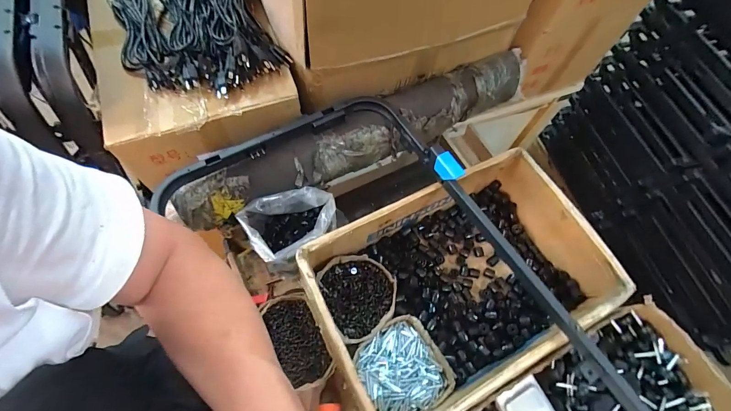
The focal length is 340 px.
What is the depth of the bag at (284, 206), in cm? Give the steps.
Edges: (249, 242), (333, 197)
True size ~ 19.6 cm
Size in pixels = sqrt((333 - 249)**2 + (242 - 197)**2) = 95 px
Depth = focal length * true size / size in pixels = 340 * 19.6 / 95 = 70.1 cm
